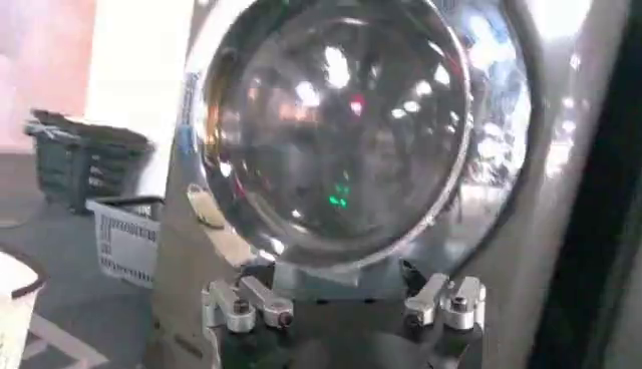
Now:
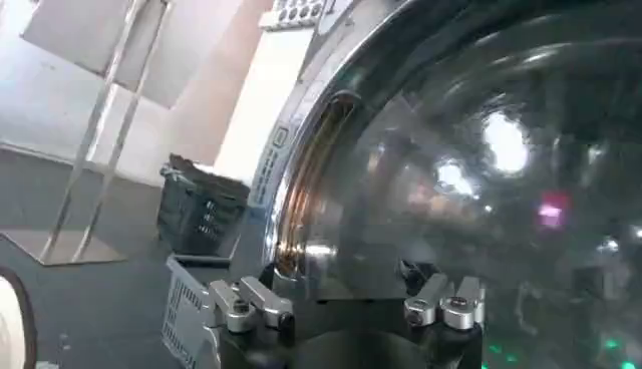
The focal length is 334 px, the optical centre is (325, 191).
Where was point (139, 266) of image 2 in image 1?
[42, 226]
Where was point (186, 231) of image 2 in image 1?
[80, 185]
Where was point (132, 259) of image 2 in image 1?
[30, 222]
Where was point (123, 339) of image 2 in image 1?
[64, 278]
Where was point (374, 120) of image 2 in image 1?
[247, 69]
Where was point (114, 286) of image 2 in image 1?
[26, 245]
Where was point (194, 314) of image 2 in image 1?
[130, 238]
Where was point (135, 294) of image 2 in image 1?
[53, 247]
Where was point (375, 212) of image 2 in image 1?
[257, 124]
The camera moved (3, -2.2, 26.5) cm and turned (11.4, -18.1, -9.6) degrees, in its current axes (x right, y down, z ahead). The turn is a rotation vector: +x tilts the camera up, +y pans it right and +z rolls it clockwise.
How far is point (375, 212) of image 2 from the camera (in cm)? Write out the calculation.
In image 1: (257, 124)
Lens distortion: small
With the camera's turn undone = (257, 124) rotated by (-11.4, 18.1, 9.6) degrees = (370, 191)
Parallax in y = 191 - 212 = -21 px
Pixels from centre = 191 - 191 = 0 px
Depth = (focal length * move down - pixels from centre * move ahead) / parallax = (334 * (-2.2) - 0 * 26.5) / (-21) = (-734.8 - 0) / (-21) = -734.8 / (-21) = 35.0 cm
